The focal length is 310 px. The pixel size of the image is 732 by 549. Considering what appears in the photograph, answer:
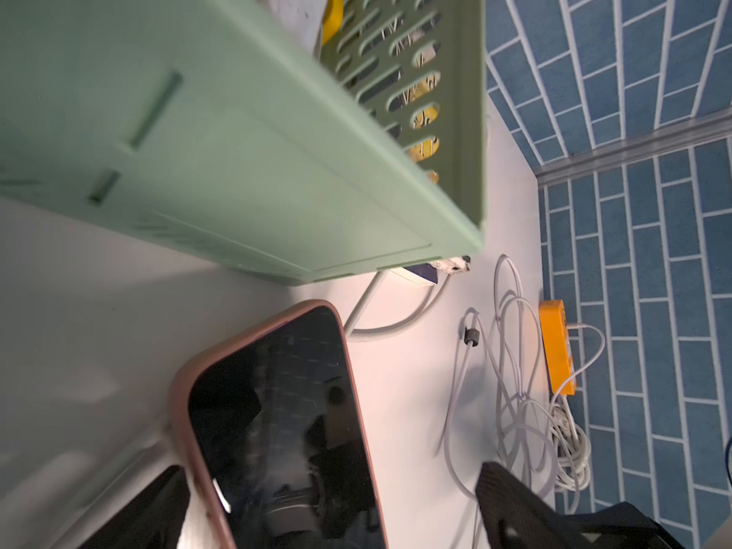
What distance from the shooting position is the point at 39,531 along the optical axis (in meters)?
0.070

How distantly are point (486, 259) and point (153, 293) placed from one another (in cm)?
36.1

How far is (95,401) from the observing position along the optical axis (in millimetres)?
84

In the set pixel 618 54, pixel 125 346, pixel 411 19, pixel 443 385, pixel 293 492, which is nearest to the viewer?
pixel 125 346

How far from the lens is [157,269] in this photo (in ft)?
0.336

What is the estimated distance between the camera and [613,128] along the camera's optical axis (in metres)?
0.574

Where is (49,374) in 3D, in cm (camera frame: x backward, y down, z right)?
(-7.7, 2.6, -9.1)

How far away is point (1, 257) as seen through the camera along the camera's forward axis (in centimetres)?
7.3

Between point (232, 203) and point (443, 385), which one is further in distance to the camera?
point (443, 385)

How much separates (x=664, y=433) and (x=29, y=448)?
0.787 meters

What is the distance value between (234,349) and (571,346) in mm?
715

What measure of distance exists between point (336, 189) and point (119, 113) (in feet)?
0.126

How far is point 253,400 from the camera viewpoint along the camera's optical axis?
105 millimetres

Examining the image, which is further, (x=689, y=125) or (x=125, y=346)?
(x=689, y=125)

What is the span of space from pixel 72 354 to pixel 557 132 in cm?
68.6

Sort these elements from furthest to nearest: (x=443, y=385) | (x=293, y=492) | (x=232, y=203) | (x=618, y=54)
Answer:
(x=618, y=54) → (x=443, y=385) → (x=293, y=492) → (x=232, y=203)

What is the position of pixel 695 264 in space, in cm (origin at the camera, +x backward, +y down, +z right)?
(-56.6, -1.3, 53.3)

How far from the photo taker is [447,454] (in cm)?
25.4

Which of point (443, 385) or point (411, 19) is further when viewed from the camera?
point (443, 385)

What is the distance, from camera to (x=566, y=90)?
1.574ft

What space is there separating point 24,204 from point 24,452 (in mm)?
64

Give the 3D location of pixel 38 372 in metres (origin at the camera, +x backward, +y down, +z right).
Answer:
(-0.075, 0.026, -0.092)

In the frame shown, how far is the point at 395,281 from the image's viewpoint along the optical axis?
8.88 inches
